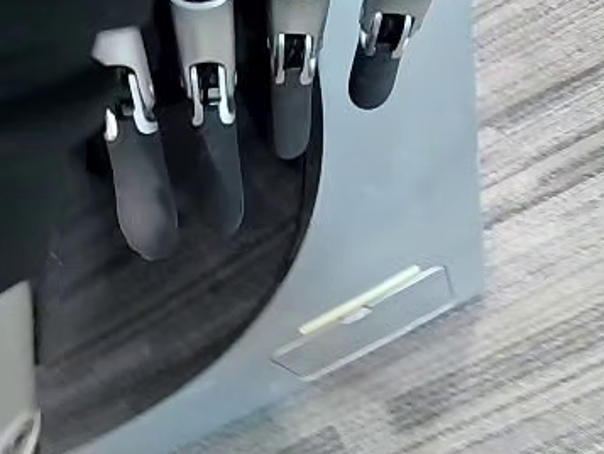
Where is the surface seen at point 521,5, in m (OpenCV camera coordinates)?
(0.241, -0.245, 0.617)

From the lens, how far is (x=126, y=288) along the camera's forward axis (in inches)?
7.19

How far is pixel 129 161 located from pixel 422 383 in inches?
19.56

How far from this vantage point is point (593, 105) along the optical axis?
0.577 m

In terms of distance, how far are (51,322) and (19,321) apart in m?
0.134

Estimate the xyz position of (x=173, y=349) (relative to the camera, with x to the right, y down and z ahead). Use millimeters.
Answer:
(-52, 49, 211)

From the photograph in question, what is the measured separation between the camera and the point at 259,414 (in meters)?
0.584

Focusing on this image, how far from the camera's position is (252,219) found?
18.0 cm

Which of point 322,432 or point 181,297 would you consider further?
point 322,432

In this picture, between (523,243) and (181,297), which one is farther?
(523,243)

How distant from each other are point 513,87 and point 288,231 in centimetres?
48.7

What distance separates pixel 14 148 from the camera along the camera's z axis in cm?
4.9

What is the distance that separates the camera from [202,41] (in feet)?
0.372

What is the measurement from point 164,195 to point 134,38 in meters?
0.038

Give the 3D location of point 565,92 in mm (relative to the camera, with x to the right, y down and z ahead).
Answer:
(271, -140, 584)

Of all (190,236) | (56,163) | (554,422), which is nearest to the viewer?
(56,163)

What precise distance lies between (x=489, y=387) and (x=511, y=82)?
0.317m

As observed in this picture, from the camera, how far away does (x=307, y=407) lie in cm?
58.4

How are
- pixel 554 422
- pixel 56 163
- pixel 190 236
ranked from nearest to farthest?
pixel 56 163 → pixel 190 236 → pixel 554 422

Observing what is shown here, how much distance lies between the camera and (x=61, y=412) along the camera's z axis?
201 mm

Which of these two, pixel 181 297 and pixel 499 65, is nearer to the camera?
pixel 181 297

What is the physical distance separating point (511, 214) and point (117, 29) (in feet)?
1.832

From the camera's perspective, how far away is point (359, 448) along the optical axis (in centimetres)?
56.4
